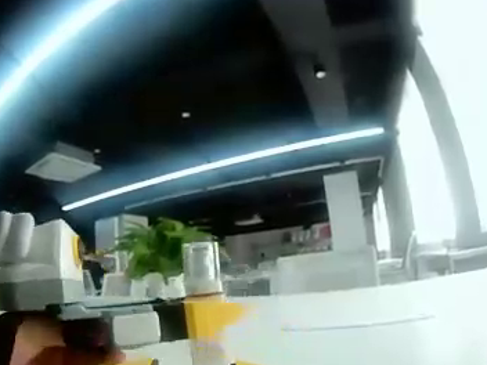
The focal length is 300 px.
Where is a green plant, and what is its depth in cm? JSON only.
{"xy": [154, 245], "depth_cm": 92.8}
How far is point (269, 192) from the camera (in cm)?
525.1
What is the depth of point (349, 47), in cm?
217.8
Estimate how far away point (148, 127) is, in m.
3.332
